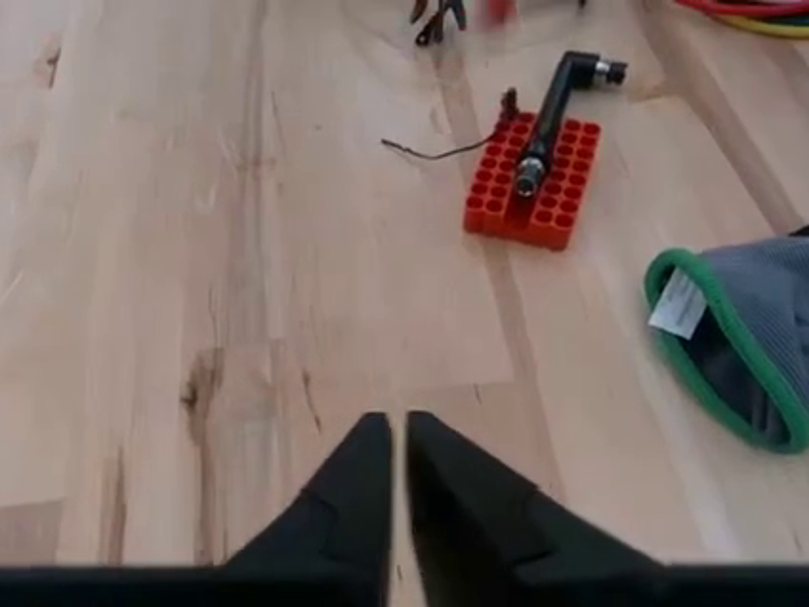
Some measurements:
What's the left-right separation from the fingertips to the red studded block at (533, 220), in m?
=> 0.071 meters right
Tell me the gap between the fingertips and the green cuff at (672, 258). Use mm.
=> 163 millimeters
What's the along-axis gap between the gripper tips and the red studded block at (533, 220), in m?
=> 0.159 meters
